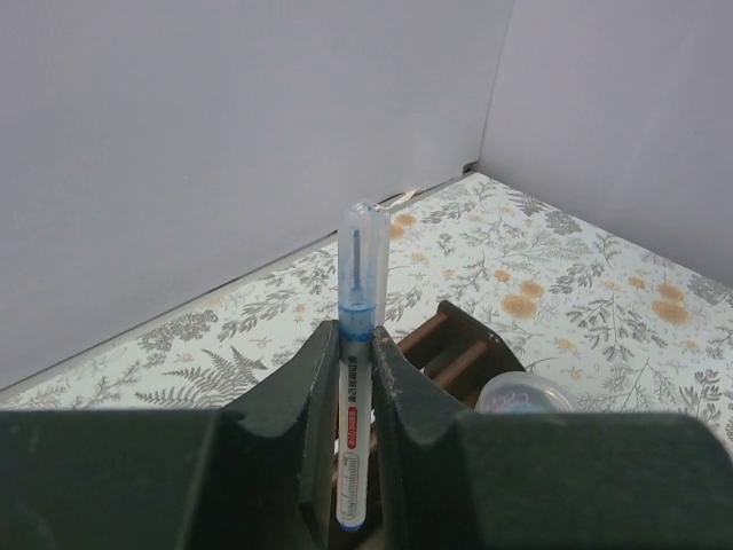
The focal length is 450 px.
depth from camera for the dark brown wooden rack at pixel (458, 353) 0.316 metres
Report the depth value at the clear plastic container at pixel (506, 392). 0.268 metres
